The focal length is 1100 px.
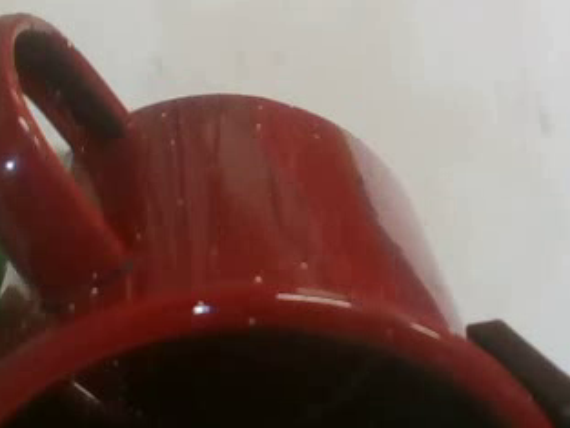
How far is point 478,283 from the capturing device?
1.706ft

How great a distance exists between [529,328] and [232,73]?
0.199m

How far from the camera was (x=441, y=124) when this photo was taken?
561mm

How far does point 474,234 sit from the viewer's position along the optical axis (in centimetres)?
53.2

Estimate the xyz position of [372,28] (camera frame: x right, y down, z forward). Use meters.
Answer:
(0.047, -0.100, 0.589)

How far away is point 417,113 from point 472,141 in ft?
0.102

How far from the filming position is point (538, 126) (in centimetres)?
56.1

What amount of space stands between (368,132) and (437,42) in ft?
0.224

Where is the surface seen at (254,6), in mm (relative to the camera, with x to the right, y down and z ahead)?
(-17, -113, 595)

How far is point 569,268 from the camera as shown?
524mm

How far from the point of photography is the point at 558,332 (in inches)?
20.04

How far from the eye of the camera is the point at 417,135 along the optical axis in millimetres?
558

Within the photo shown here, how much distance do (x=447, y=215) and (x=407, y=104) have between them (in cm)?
6.7

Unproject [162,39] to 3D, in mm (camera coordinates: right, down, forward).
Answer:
(-65, -93, 583)

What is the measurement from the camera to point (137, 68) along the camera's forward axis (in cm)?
57.4

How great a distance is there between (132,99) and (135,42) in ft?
0.118

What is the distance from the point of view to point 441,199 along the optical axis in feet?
1.774

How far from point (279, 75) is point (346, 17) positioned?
2.07 inches
